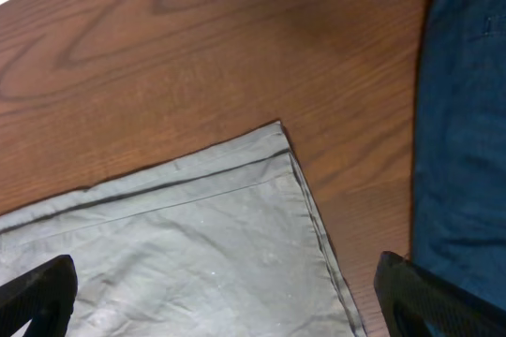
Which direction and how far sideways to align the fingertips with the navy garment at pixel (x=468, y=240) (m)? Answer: 0.212 m right
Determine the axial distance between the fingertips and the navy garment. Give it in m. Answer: 0.141 m
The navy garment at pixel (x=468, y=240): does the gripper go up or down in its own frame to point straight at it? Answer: down
